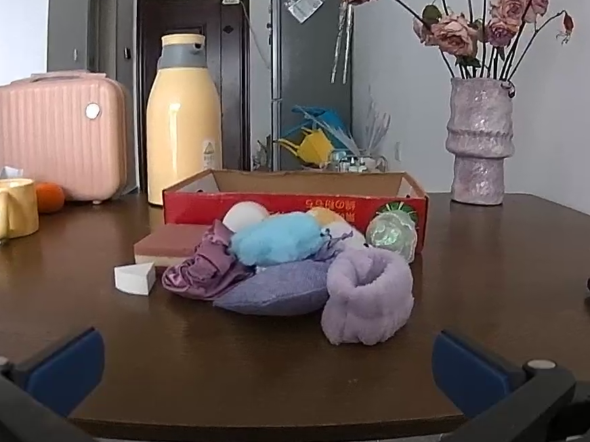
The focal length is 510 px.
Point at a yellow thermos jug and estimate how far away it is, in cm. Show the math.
Location: (184, 98)
Edge pixels: (146, 119), (221, 118)
Span in pixels = sqrt((221 - 146)**2 + (119 - 118)**2) = 75 px
Real span ~ 13.7 cm
Distance = focal length * real span / span in pixels = 510 * 13.7 / 75 = 93.2 cm
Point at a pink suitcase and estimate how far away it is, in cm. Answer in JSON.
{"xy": [56, 126], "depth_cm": 86.5}
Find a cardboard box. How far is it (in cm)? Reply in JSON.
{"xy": [206, 196], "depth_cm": 61.8}
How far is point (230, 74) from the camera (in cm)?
508.3
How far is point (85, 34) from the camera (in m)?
3.578
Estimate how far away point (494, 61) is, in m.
0.839
